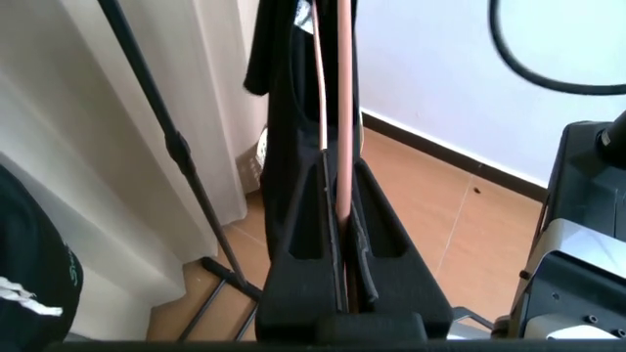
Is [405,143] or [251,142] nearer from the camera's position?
[251,142]

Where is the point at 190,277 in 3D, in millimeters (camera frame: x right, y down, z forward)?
(-457, 383, 1204)

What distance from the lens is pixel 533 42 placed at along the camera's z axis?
1.022 metres

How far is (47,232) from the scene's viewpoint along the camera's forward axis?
0.489 metres

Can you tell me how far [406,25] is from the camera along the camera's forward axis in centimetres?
122.4

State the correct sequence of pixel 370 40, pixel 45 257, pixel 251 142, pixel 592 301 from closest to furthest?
pixel 592 301 → pixel 45 257 → pixel 251 142 → pixel 370 40

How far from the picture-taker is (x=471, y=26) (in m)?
1.095

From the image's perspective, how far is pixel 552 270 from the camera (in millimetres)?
376

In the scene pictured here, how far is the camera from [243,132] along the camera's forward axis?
992mm

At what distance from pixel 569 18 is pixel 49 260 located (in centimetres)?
137.2

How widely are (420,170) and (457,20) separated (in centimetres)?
68.0

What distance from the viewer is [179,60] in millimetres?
708

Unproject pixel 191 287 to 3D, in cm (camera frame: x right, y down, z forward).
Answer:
(-44.4, 41.6, 118.1)

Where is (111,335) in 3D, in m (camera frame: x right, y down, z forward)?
(-0.544, 0.437, 0.864)

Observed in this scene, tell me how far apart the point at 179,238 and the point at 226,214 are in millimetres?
214

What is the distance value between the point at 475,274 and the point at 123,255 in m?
1.205

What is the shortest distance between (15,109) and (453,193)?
4.879 feet

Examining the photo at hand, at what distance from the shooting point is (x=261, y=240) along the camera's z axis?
1.288m

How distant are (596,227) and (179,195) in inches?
34.09

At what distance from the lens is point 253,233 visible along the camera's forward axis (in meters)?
1.314

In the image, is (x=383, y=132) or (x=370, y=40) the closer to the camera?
(x=370, y=40)

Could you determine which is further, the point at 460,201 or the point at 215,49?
the point at 460,201

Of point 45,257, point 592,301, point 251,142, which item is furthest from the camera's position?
point 251,142
